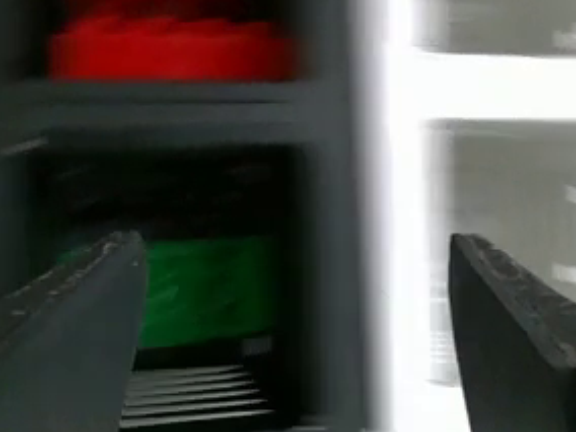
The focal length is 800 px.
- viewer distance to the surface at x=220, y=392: 23.5 cm
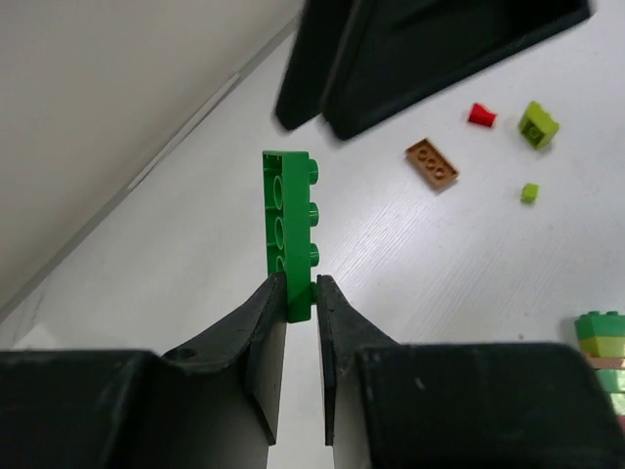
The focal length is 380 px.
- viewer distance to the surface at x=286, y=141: 51.6 cm
